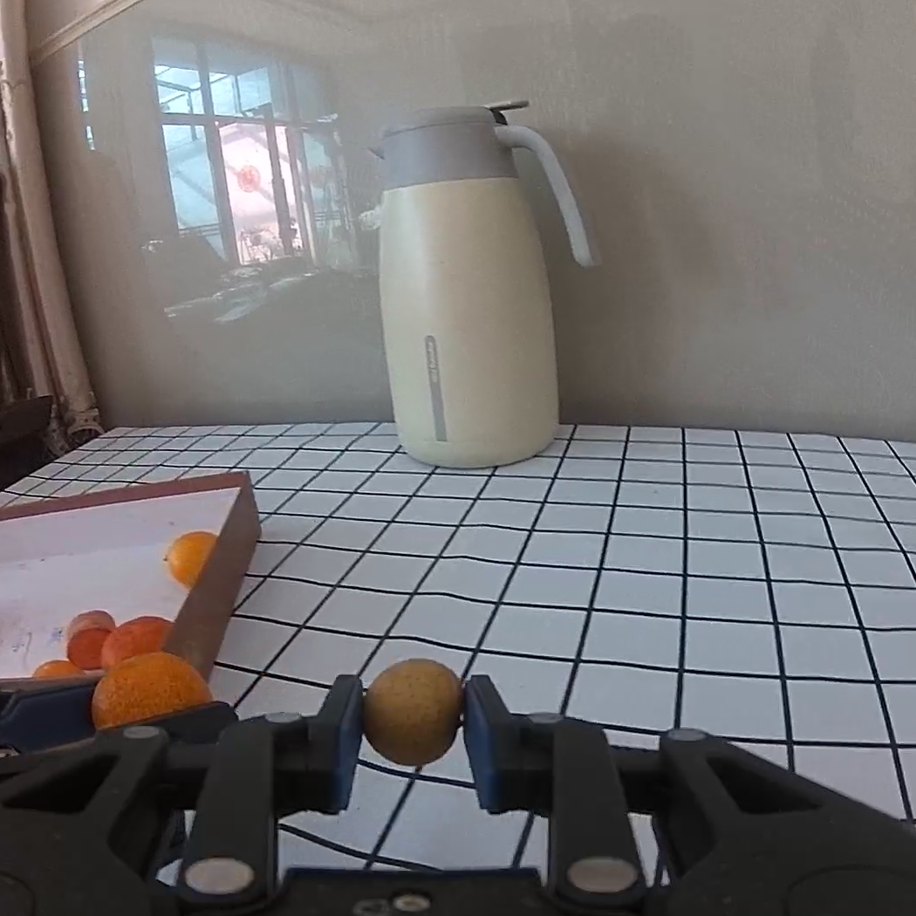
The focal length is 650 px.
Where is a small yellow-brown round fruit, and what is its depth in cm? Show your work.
Position in the image: (412, 709)
Edge pixels: (413, 659), (413, 766)
Size in pixels = 766 − 659 = 107 px
Physical size ≈ 2.3 cm
Depth = focal length × physical size / size in pixels = 650 × 2.3 / 107 = 14.0 cm
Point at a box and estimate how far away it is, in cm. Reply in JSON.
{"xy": [48, 560], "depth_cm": 43.6}
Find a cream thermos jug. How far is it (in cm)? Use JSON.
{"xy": [465, 292], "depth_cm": 43.3}
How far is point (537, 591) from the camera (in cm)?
33.7
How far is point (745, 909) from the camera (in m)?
0.048
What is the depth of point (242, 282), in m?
0.647
